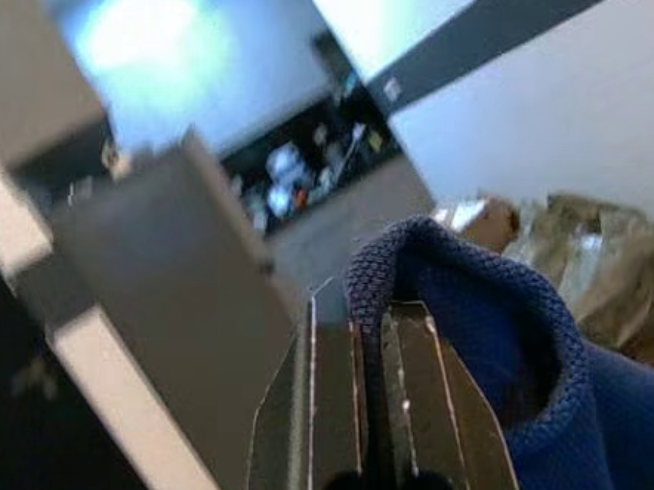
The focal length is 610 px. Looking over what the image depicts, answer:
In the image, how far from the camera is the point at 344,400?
7.0 centimetres

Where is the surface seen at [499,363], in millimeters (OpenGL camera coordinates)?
(27, -19, -97)

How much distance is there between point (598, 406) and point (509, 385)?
1.8cm

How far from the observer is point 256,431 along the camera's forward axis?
73mm

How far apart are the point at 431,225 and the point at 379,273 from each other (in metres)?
0.015

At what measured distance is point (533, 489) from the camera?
0.282 ft

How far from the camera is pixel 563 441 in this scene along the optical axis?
86 millimetres

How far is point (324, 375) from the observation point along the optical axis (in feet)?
0.240

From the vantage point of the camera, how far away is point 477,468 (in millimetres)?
65

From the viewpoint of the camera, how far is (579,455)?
0.086m

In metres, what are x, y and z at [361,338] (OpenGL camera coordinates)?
(0.004, -0.012, -0.081)

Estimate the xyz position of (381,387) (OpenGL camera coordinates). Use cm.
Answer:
(0.7, -1.8, -7.9)

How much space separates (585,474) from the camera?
8.7 cm

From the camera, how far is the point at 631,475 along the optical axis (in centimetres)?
10.0

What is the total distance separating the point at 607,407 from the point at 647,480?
0.013 meters
